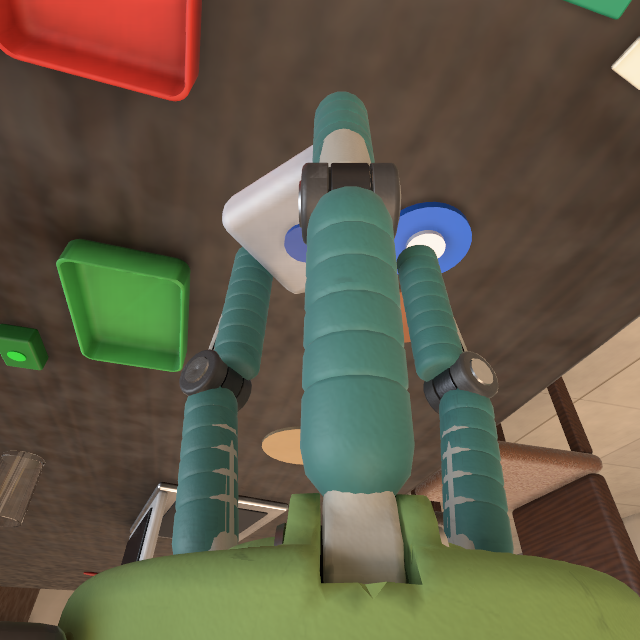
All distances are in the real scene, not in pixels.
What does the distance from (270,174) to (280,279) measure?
0.113 ft

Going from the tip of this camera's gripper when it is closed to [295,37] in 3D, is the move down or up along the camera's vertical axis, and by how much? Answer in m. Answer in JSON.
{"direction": "up", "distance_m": 0.119}

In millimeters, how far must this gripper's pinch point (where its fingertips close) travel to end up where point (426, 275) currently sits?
30

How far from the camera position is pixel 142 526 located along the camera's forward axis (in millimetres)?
726

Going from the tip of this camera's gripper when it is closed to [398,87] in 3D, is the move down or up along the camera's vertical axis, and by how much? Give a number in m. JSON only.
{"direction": "up", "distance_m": 0.103}

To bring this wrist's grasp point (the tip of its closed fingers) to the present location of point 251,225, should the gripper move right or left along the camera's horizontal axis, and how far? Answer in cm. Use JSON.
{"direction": "left", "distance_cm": 2.5}

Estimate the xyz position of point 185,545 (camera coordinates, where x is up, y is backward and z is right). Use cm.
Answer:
(-4.5, -8.5, -2.7)

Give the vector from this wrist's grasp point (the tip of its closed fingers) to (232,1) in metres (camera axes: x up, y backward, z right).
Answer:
(0.129, -0.074, -0.048)

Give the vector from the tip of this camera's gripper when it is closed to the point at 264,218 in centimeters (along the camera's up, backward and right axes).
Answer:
(0.5, 0.9, -2.1)

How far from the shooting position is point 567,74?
22.4cm

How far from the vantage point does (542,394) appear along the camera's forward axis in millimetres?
1938

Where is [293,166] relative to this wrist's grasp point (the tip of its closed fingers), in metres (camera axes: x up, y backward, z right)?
(0.017, 0.016, -0.013)

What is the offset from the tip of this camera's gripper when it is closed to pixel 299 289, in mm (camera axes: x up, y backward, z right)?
(-14, -13, -12)

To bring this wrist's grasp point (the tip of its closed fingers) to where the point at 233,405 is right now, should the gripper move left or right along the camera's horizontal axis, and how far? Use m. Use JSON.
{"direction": "left", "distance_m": 0.028}

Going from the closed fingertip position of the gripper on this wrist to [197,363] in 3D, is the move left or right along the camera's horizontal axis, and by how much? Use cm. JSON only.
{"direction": "left", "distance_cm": 3.9}

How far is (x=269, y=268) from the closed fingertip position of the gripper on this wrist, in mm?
24

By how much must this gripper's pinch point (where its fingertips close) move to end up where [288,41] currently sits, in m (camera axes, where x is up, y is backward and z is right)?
(0.118, -0.086, -0.022)

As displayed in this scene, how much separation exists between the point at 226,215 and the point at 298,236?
2.2cm

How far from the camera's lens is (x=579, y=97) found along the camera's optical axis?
0.23 metres

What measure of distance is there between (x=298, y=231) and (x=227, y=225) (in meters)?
0.02
